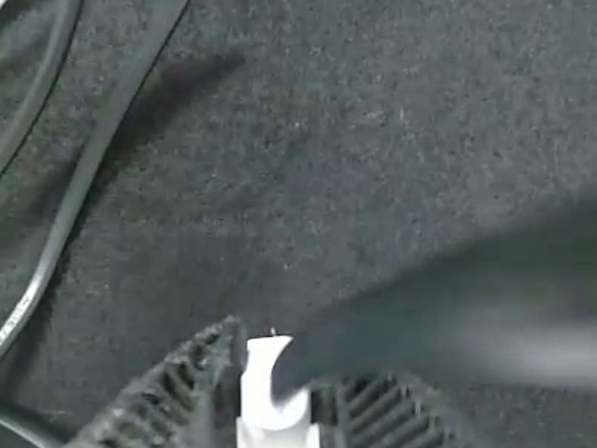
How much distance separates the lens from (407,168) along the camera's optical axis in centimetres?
16.9

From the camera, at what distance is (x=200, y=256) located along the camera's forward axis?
17.1 centimetres

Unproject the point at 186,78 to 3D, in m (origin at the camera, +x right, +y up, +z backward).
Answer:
(-0.028, 0.037, -0.177)

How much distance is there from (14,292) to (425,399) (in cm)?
11.6

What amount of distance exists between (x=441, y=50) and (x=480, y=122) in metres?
0.021

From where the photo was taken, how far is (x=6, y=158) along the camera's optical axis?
17.3 centimetres

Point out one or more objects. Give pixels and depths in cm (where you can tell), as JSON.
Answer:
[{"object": "small white plug", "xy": [272, 433], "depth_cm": 11.5}, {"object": "thick black cord", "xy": [572, 306]}]

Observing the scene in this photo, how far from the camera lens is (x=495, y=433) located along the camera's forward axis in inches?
6.23

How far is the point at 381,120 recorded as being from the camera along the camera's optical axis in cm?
17.1

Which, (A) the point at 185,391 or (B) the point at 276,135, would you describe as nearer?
(A) the point at 185,391

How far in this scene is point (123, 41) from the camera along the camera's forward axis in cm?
18.0

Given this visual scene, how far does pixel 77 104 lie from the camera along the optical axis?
0.179 meters

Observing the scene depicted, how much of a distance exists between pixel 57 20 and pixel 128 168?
1.65 inches

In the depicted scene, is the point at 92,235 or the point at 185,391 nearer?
the point at 185,391

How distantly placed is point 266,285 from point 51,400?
6.0 centimetres

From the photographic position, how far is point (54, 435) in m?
0.169

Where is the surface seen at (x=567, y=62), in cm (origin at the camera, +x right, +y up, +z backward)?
(6.7, 4.0, -16.8)
